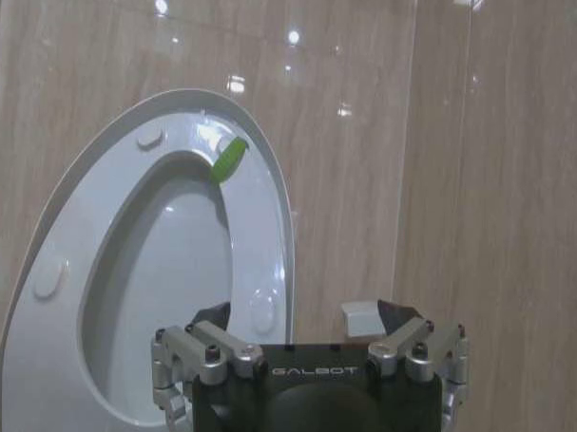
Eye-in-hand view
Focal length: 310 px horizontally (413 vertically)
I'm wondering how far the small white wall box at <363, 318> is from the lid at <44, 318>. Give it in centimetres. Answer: 57.1cm
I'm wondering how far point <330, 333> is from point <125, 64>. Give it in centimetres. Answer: 72.7cm
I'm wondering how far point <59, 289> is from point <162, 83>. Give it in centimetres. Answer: 50.9cm
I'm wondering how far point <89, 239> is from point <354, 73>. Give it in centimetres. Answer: 67.6cm
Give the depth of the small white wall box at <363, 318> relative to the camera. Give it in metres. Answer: 0.693m
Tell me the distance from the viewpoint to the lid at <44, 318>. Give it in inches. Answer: 15.7in
